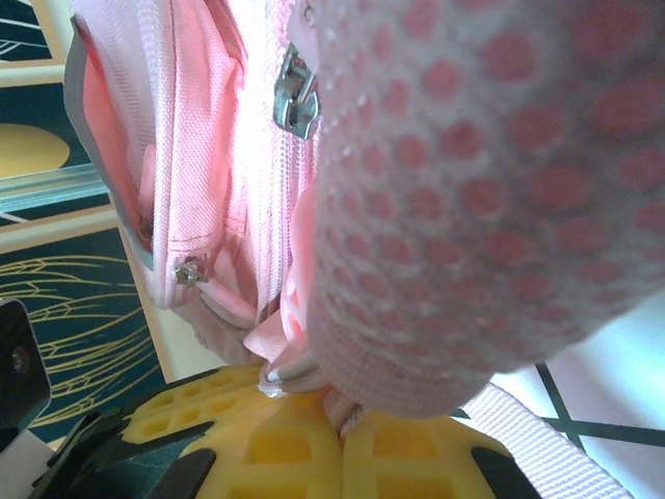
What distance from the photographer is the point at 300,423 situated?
7.1cm

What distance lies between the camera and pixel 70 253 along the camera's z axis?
68.1 cm

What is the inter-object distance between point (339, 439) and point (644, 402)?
0.074 metres

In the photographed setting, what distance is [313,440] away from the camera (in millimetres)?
67

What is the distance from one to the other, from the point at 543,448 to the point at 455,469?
0.282ft

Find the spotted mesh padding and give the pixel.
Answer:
[488, 208]

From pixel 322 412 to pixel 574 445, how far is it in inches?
3.24

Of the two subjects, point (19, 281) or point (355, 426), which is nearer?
point (355, 426)

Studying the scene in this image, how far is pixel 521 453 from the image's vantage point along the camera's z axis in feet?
0.438

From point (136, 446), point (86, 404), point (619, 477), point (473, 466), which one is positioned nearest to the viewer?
point (473, 466)

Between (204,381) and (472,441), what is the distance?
0.438ft

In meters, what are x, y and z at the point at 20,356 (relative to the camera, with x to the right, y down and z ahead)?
(-0.111, 0.036, 0.144)

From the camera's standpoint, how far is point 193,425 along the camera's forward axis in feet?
0.460

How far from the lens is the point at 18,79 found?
1.569 feet

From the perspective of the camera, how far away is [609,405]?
0.099m

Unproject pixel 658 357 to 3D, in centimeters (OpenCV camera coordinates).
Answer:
(6.9, 2.2, 8.6)

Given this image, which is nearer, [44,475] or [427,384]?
[427,384]

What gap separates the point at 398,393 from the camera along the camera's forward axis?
0.066 metres
